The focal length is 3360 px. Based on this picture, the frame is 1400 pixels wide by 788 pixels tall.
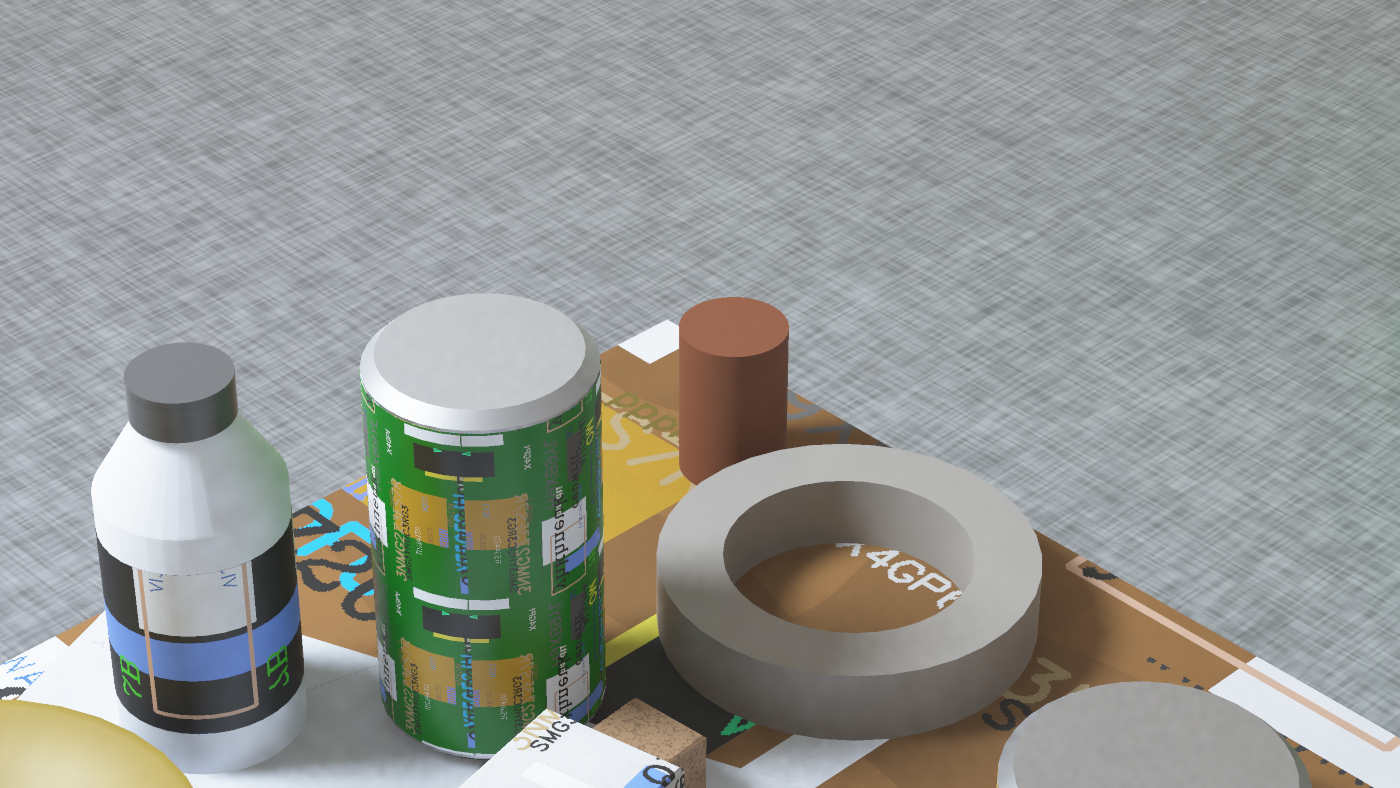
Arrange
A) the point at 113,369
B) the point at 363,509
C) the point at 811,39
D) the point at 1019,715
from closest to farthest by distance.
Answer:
the point at 1019,715 → the point at 363,509 → the point at 113,369 → the point at 811,39

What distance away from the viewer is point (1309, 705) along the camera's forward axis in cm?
98.9

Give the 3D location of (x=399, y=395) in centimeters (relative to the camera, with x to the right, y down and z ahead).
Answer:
(-8.1, 0.0, 90.3)

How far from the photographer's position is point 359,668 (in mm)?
999

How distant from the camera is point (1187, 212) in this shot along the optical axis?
263.7cm

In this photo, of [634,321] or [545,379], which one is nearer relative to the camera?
[545,379]

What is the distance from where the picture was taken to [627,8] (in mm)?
2917

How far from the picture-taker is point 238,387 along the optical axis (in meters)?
2.430

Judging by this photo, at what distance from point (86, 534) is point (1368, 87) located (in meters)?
1.161

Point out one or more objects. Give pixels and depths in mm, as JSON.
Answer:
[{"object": "bottle", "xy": [199, 568], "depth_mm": 918}, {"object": "can", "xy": [485, 519], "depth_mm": 911}]

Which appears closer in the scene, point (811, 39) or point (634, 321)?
point (634, 321)

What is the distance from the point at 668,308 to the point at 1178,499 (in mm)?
429

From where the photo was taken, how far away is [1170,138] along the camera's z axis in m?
2.733

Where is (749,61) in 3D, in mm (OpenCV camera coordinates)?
(42, -281, 2839)

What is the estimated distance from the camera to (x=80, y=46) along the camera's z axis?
2.857 metres

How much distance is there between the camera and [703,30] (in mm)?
2884

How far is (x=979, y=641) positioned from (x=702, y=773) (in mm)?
92

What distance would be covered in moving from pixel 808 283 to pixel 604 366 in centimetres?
141.9
